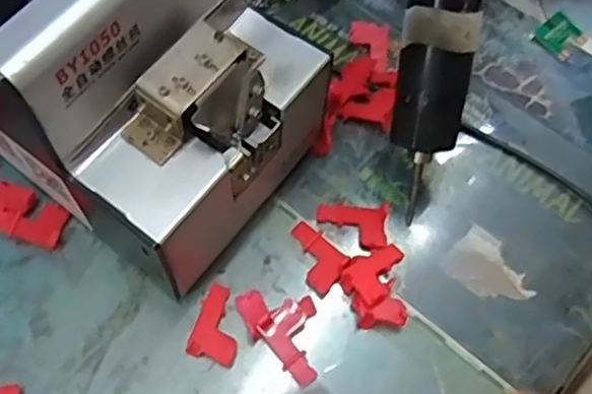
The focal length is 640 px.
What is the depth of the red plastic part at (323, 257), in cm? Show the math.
Opposite edges: (291, 232), (341, 275)
Actual size ≈ 3.5 cm
Size in the image = √((341 - 291)² + (275 - 232)²) = 66 px
Depth = focal length · actual size / size in the image = 640 · 3.5 / 66 = 33.9 cm
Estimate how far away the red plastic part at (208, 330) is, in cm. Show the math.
Opposite edges: (220, 283), (195, 357)
Actual size ≈ 3.9 cm
Size in the image = √((220 - 195)² + (357 - 283)²) = 78 px
Depth = focal length · actual size / size in the image = 640 · 3.9 / 78 = 32.0 cm
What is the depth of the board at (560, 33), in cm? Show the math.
Opposite edges: (536, 28), (570, 55)
Actual size ≈ 2.6 cm
Size in the image = √((570 - 536)² + (55 - 28)²) = 43 px
Depth = focal length · actual size / size in the image = 640 · 2.6 / 43 = 38.7 cm
